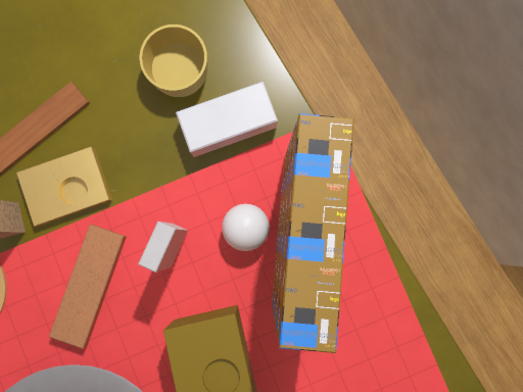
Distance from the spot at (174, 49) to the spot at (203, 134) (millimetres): 98 millimeters
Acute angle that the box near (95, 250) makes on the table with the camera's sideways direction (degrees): 71 degrees
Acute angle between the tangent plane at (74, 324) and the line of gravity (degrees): 90 degrees
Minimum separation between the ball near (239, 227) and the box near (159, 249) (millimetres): 33 millimeters
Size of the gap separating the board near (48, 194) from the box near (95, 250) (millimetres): 16 millimeters
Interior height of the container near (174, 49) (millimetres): 33 millimeters
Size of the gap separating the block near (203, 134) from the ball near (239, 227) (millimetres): 59 millimeters
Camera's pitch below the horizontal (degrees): 86 degrees
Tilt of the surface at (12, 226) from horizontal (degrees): 90 degrees
